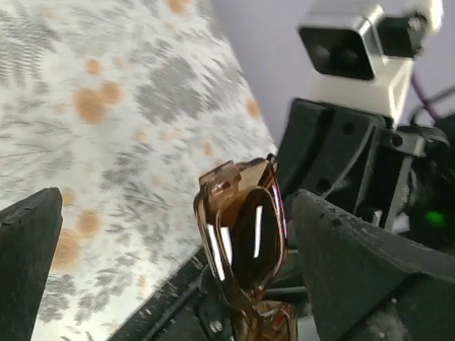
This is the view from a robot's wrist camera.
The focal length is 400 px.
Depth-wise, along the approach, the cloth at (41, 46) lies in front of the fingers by 11.8 inches.
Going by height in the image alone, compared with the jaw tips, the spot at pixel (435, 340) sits lower.
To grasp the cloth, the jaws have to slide left.
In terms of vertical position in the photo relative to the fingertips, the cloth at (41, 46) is further up.
